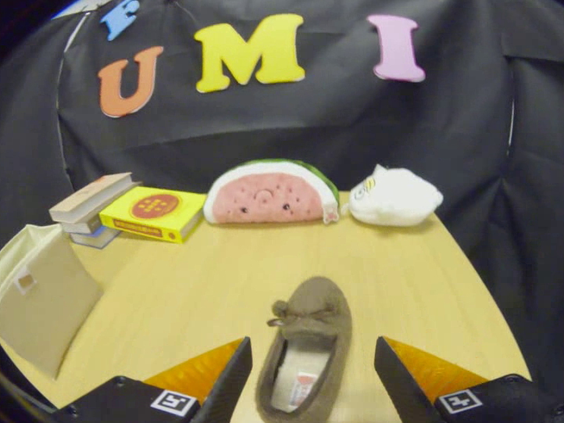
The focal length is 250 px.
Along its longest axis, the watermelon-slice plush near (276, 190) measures 11.2 inches.
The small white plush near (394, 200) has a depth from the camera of 19.5 inches.
